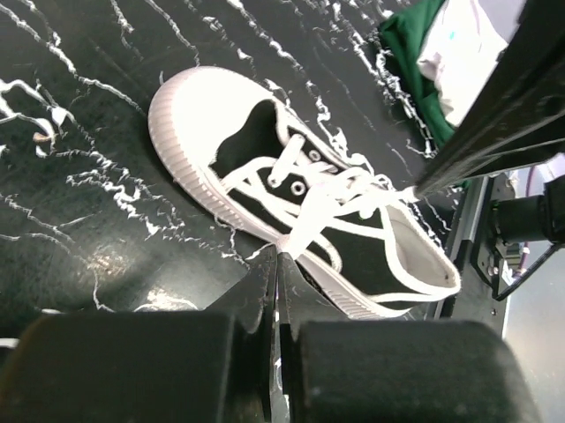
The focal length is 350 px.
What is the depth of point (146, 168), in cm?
21.6
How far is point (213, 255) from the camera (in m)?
0.23
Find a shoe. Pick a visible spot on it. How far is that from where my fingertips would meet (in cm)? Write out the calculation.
Where the fingertips would meet: at (279, 259), depth ≈ 14.9 cm
Shoe: at (228, 141), depth ≈ 21.1 cm
Forward = object depth − fingertip depth = 21.1 − 14.9 = 6.2 cm
Right of the fingertips ≈ -3.2 cm
Down from the fingertips ≈ -6.4 cm
Straight-line distance = √(forward² + right² + down²) = √(6.2² + (-3.2)² + (-6.4)²) = 9.5 cm
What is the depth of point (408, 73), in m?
0.42
